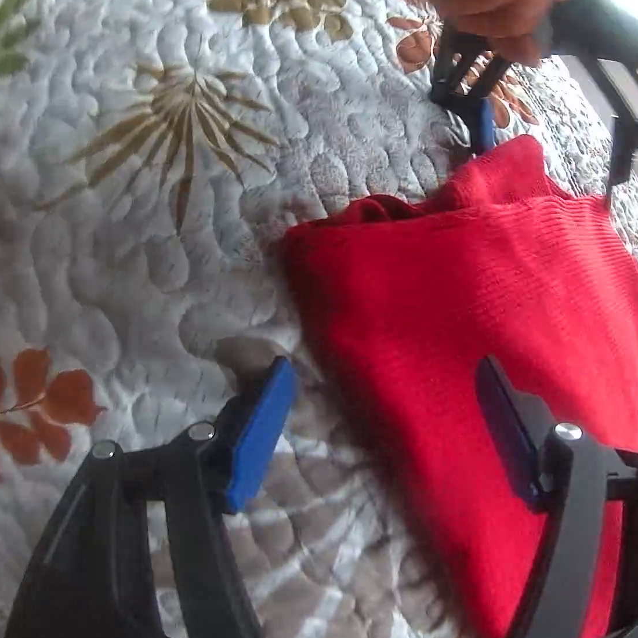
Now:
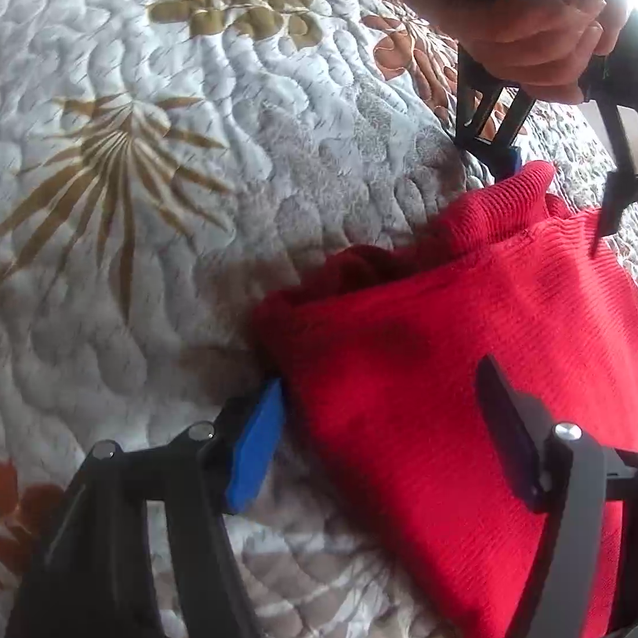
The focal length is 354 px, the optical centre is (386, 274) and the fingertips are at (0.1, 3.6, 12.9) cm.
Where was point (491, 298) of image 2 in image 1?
[491, 247]
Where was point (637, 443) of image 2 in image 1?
out of view
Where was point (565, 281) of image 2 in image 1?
[566, 253]
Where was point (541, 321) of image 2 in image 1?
[541, 278]
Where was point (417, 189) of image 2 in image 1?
[430, 162]
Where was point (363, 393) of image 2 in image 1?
[375, 316]
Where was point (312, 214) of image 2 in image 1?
[340, 168]
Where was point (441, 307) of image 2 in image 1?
[446, 248]
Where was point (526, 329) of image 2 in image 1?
[526, 281]
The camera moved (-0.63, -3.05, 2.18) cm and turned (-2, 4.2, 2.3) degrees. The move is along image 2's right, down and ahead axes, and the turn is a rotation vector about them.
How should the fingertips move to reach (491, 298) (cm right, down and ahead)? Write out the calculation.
Same point in image 1: (491, 247)
Lens distortion: small
Corrected for the turn = (491, 247) rotated by (2, -4.2, -2.3) degrees = (462, 232)
Disparity in y = 232 - 298 = -66 px
Pixels from centre = 232 - 274 = -42 px
Depth = (focal length * move down - pixels from centre * move ahead) / disparity = (354 * (-3.05) - (-42) * 2.18) / (-66) = (-1079.7 - (-91.56)) / (-66) = -988.14 / (-66) = 15.0 cm
Right of the camera: about 4.6 cm
Down from the camera: about 1.1 cm
From the fingertips = (right, down, depth) - fingertips = (4.6, 1.1, 15.0) - (0.1, 3.6, 12.9) = (4.5, -2.5, 2.1) cm
Is that point where the fingertips would close? no
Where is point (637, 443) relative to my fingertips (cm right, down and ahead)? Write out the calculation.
Same point in image 1: out of view, so can't triangulate
Estimated depth: about 18.5 cm
Right of the camera: about 18.1 cm
Down from the camera: about 12.2 cm
From the fingertips = (right, down, depth) - fingertips = (18.1, 12.2, 18.5) - (0.1, 3.6, 12.9) = (18.0, 8.6, 5.6) cm
Is that point where the fingertips would close? no
